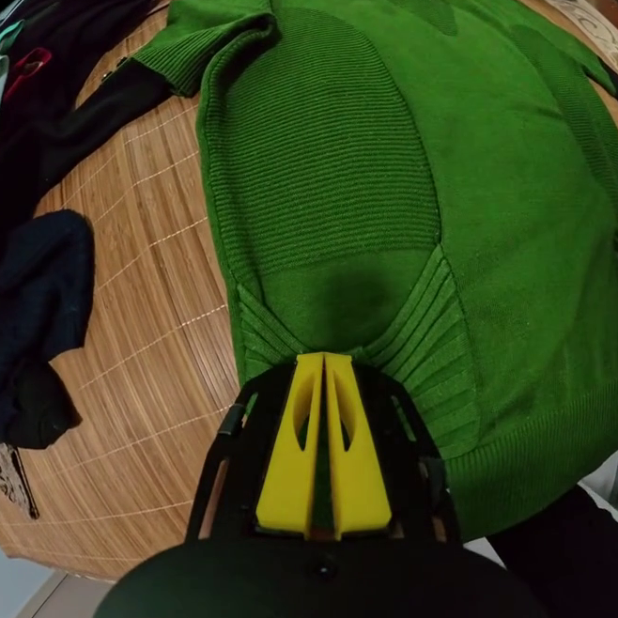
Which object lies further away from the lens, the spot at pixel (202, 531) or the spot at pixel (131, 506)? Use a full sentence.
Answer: For the spot at pixel (202, 531) versus the spot at pixel (131, 506), the deeper object is the spot at pixel (131, 506).
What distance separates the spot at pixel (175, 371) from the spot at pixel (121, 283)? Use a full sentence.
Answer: From the spot at pixel (175, 371) to the spot at pixel (121, 283) it is 8.8cm.
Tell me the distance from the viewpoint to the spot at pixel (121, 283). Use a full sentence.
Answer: In camera coordinates, the spot at pixel (121, 283) has a depth of 18.8cm.
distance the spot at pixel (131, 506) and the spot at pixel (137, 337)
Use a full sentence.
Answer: The distance separating the spot at pixel (131, 506) and the spot at pixel (137, 337) is roughly 17.3cm.
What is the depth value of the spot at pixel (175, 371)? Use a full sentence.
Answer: From where the picture was taken, the spot at pixel (175, 371) is about 17.9cm away.
